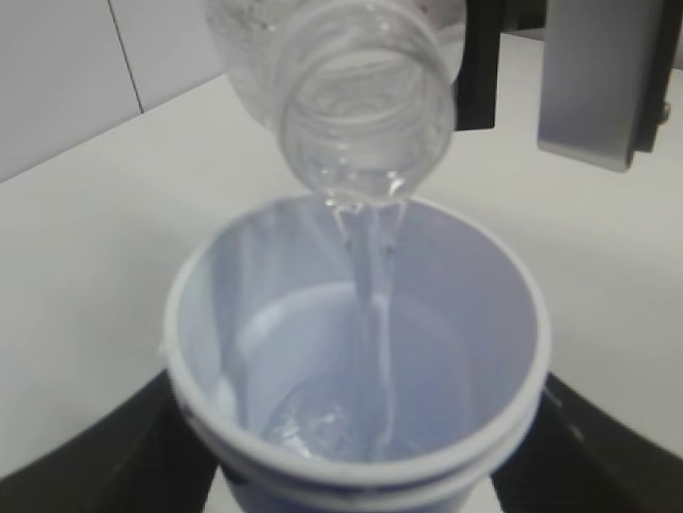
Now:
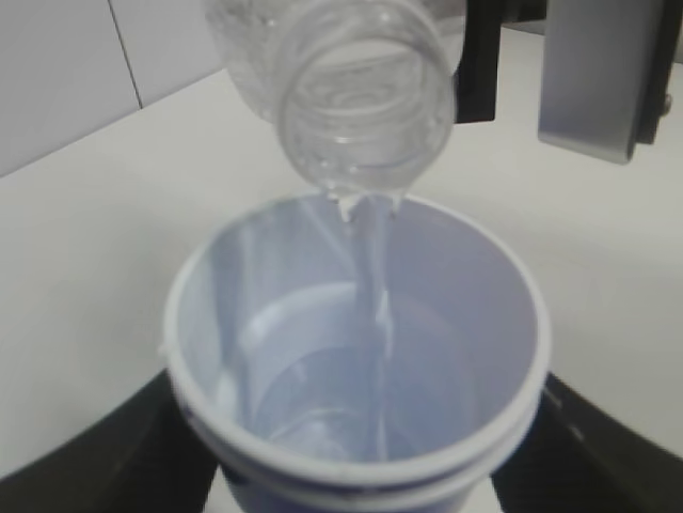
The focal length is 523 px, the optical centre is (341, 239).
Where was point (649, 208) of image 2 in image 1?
[649, 214]
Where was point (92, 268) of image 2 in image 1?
[90, 270]
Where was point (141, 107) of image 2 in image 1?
[142, 112]
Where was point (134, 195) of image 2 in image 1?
[134, 197]
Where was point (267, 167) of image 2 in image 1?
[267, 171]
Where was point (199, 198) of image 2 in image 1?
[198, 201]
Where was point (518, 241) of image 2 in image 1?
[518, 245]
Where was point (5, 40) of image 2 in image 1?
[7, 42]
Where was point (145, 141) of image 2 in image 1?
[145, 145]
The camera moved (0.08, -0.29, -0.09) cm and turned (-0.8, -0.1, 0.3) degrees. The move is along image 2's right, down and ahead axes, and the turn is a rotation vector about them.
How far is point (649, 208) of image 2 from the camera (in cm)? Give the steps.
Same point in image 1: (649, 214)
Lens distortion: small
Without the rotation = (649, 214) rotated by (0.8, 0.1, -0.3) degrees = (650, 205)
Disparity in y = 205 - 208 = -3 px, too small to triangulate
Depth by eye: about 39.0 cm
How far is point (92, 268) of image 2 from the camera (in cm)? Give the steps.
Same point in image 1: (90, 270)
Lens distortion: small
Without the rotation = (90, 270) rotated by (0.8, 0.1, -0.3) degrees = (91, 264)
Disparity in y = 264 - 268 = -4 px, too small to triangulate
Depth by eye: about 34.7 cm
